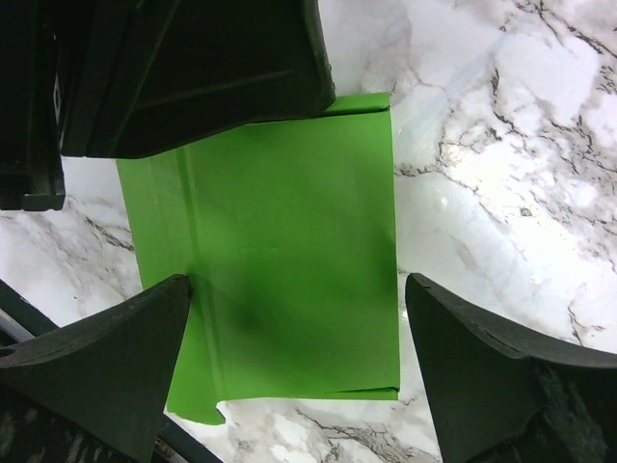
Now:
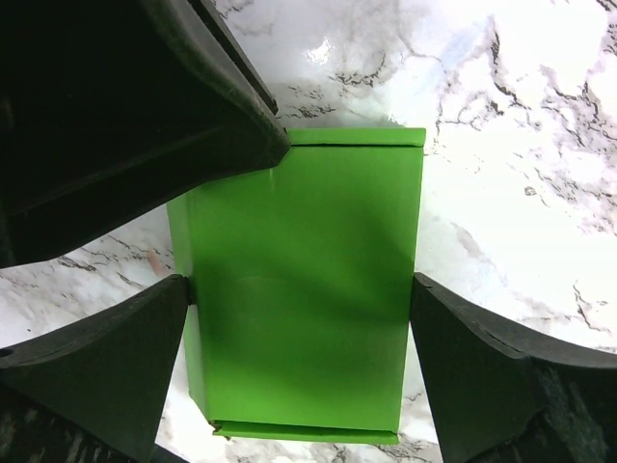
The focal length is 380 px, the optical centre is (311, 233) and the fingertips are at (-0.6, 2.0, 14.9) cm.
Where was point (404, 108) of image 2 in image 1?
[411, 129]
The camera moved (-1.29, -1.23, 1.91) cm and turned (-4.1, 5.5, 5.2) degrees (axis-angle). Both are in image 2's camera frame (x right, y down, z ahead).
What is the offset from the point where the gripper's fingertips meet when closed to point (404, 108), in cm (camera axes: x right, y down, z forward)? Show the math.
Match in image 1: (411, 129)
Lens distortion: small
With the camera's turn undone = (411, 129) rotated by (4.1, -5.5, -5.2) degrees = (364, 94)
Shift in x = 364 - 404 = -40 px
Pixels from centre = 364 - 311 = 53 px
Depth = (focal length * move right - pixels from centre * move ahead) / shift = (380 * (-1.29) - 53 * 1.91) / (-40) = (-490.2 - 101.23) / (-40) = -591.43 / (-40) = 14.8 cm
Right of the camera = (x - centre x) * depth / focal length = (404 - 311) * 14.8 / 380 = 3.6 cm
Down from the camera = (y - centre y) * depth / focal length = (108 - 233) * 14.8 / 380 = -4.9 cm
Offset = (right, down, depth) - fingertips = (3.6, -4.9, 14.8) - (-0.6, 2.0, 14.9) = (4.2, -6.9, -0.1) cm
Between the fingers? no
